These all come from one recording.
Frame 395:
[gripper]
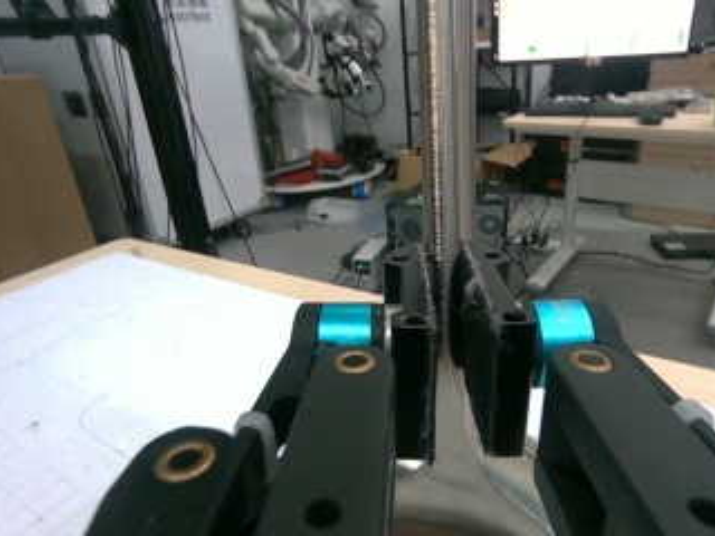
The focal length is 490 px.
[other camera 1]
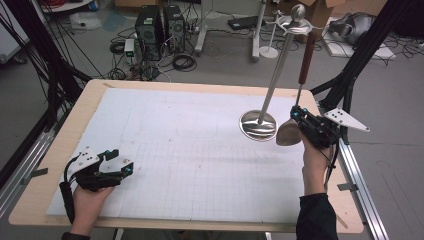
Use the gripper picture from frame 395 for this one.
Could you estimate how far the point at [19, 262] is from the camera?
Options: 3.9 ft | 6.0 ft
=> 6.0 ft
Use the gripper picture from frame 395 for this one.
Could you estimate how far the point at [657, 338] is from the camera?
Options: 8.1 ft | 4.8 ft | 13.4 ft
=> 4.8 ft
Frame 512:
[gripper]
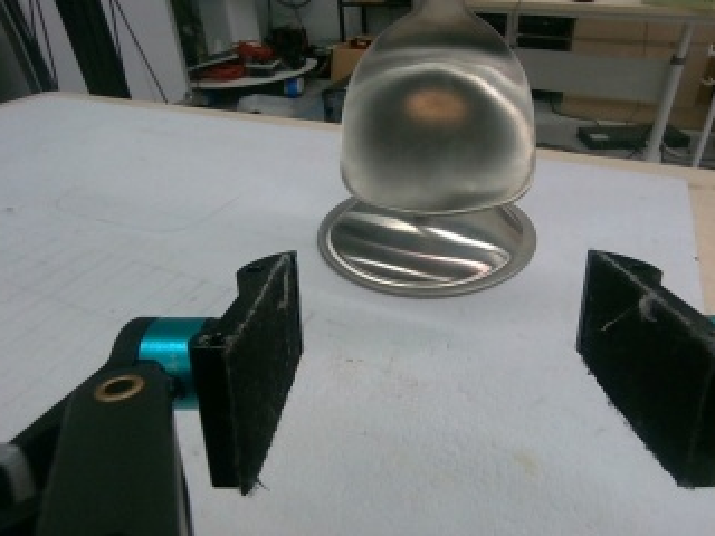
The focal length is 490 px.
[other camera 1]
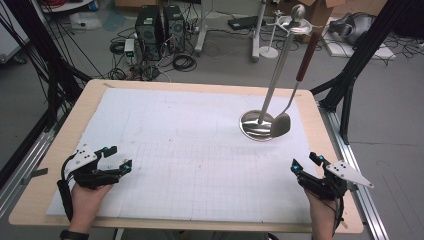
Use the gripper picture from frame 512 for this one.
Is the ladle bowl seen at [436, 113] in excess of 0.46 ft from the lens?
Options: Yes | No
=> Yes
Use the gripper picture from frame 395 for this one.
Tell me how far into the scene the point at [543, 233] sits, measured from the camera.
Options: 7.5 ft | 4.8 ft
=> 7.5 ft
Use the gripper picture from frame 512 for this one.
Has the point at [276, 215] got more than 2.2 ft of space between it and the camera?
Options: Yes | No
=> No
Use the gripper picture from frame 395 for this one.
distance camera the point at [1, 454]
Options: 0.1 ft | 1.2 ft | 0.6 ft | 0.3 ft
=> 1.2 ft
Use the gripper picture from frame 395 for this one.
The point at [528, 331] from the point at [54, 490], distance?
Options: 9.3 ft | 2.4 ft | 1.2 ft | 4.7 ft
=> 1.2 ft
